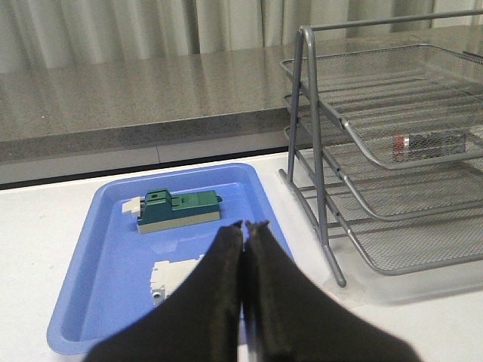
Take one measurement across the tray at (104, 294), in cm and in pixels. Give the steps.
Actual size ≈ 29.5 cm
Edge pixels: (63, 283), (263, 189)
Size in pixels = √((263 − 63)² + (283 − 189)²) = 221 px
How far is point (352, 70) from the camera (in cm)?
65.6
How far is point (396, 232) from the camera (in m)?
0.484
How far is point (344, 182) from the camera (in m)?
0.390
